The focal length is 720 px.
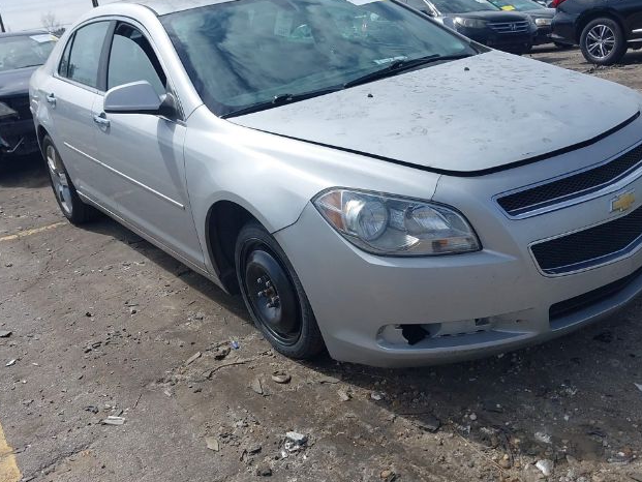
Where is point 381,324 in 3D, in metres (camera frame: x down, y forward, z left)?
(0.31, 2.67, -0.23)

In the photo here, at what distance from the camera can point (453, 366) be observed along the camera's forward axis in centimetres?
311

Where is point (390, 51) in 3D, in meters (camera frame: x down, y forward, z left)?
(-1.02, 3.86, -0.37)

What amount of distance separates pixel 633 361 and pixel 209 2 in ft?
9.38

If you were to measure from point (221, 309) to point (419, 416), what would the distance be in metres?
1.56

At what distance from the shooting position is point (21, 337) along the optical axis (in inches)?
161

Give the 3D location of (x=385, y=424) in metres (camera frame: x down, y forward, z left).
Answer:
(0.71, 2.81, -0.25)

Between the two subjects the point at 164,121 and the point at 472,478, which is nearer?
the point at 472,478

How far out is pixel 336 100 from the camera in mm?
3274

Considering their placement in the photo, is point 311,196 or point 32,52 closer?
point 311,196

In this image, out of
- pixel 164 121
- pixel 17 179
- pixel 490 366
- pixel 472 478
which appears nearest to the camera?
pixel 472 478

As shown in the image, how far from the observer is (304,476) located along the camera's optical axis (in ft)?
8.49

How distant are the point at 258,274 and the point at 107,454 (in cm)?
97

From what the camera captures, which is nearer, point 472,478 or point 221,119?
point 472,478

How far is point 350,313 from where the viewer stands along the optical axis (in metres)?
2.73

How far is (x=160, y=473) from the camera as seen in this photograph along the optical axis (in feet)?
8.93

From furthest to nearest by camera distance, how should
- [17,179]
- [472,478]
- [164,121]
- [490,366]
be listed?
[17,179]
[164,121]
[490,366]
[472,478]

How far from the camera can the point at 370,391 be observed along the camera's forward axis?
9.95 feet

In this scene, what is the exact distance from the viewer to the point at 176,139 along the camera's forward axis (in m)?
3.52

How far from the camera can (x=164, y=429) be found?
2991mm

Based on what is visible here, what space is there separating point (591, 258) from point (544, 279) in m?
0.24

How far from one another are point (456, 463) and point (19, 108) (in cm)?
689

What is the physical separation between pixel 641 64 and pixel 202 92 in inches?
362
